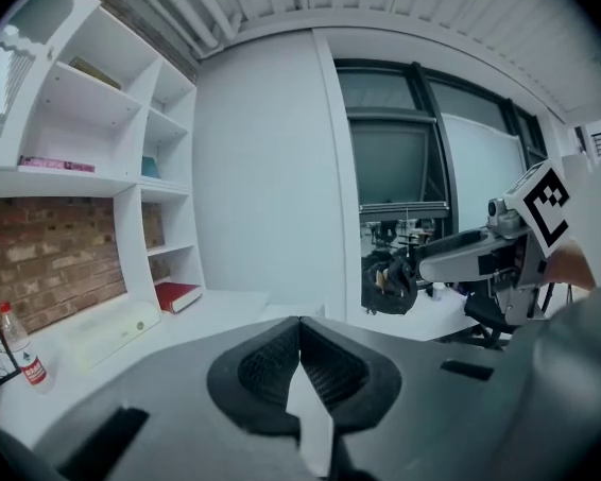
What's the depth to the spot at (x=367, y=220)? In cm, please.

116.7 centimeters

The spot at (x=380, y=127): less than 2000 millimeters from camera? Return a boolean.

True

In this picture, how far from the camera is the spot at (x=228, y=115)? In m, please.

0.929 meters

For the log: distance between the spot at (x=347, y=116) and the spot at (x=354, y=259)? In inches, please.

43.9 inches

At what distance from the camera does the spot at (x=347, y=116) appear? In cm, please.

106.6 centimeters

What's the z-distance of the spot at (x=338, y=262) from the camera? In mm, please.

976 millimeters

